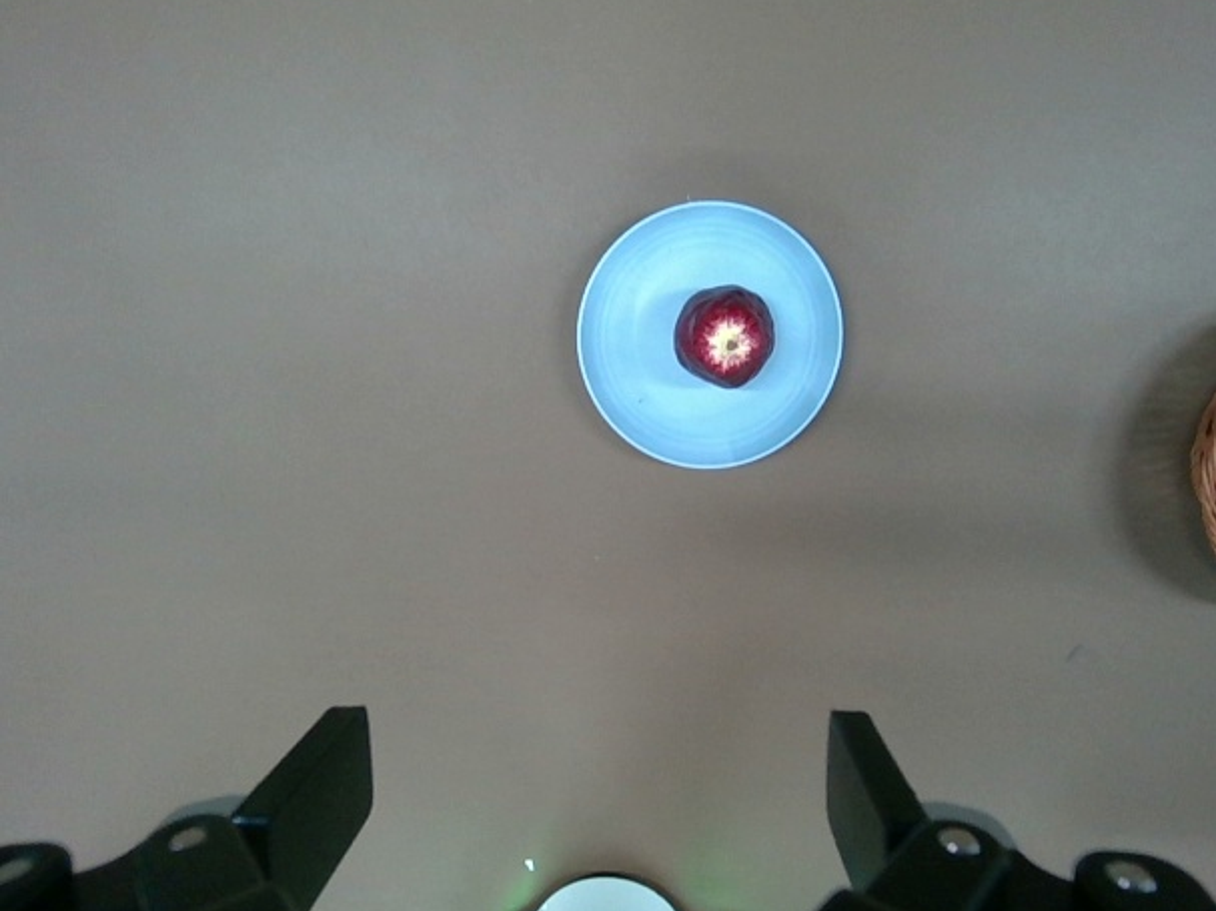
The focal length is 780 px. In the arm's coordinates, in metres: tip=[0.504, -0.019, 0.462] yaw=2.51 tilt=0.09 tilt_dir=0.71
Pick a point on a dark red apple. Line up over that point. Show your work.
Dark red apple: at (724, 339)
Where the gripper would land: (646, 439)
Offset right in the image ≈ 0.056 m
Offset up in the image ≈ 0.078 m
Image right, in the arm's axes = (cos(yaw), sin(yaw)) = (cos(2.51), sin(2.51)) = (-0.807, 0.590)
Image up, in the arm's axes = (-sin(yaw), cos(yaw)) = (-0.590, -0.807)
Move = offset right × image right + offset up × image up = 0.056 × (-0.807, 0.590) + 0.078 × (-0.590, -0.807) = (-0.091, -0.030) m
Target = tip + move = (0.504, -0.019) + (-0.091, -0.030) = (0.413, -0.049) m
Distance to move = √((-0.091)² + (-0.030)²) = 0.096 m
Already lined up (within 0.02 m)? 0.096 ≥ 0.02, so no
